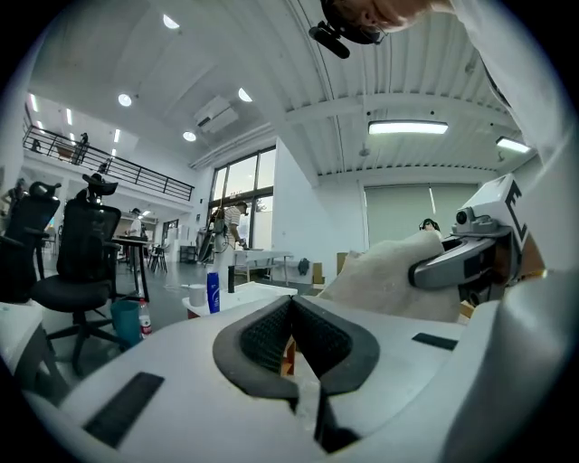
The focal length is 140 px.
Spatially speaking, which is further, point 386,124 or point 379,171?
point 379,171

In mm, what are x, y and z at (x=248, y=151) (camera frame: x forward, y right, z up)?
(4791, -1687, 3119)

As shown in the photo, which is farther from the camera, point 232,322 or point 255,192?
point 255,192

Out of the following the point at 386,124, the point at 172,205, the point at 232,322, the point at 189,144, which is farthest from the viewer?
the point at 172,205

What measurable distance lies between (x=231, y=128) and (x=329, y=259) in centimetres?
509.0

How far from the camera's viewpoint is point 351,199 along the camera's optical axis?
11.912 feet

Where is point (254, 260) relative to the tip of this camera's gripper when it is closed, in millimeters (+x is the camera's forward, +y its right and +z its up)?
(2435, -713, -538)

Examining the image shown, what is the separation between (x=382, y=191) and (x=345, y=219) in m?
1.470

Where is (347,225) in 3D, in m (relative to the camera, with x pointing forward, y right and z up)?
(3.559, 1.551, 0.131)

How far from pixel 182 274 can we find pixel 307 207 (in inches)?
161.37

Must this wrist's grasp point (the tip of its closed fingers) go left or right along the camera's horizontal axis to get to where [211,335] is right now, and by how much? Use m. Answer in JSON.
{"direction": "left", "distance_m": 0.048}

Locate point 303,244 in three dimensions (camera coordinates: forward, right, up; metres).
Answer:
(3.808, 0.349, -0.403)

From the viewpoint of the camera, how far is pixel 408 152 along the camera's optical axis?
2508mm

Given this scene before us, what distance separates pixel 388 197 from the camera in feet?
11.215

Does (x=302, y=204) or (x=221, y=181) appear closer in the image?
(x=302, y=204)

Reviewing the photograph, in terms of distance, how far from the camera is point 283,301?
0.099 m

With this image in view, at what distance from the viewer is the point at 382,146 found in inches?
100.15

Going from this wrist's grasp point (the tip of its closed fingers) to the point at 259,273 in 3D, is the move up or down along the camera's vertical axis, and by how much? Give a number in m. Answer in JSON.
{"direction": "down", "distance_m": 1.134}

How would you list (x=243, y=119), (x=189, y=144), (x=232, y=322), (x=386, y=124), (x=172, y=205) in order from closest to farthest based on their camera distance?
(x=232, y=322) → (x=386, y=124) → (x=243, y=119) → (x=189, y=144) → (x=172, y=205)

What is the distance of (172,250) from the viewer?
4843mm

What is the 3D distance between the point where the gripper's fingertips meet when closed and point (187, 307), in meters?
0.810

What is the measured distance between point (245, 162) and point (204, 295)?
5.679 meters

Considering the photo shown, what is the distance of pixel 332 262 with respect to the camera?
352.3 cm

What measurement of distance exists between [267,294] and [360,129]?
3.173m

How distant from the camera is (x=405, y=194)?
10.695 feet

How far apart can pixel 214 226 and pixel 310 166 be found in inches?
99.59

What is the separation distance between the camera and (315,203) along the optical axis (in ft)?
12.686
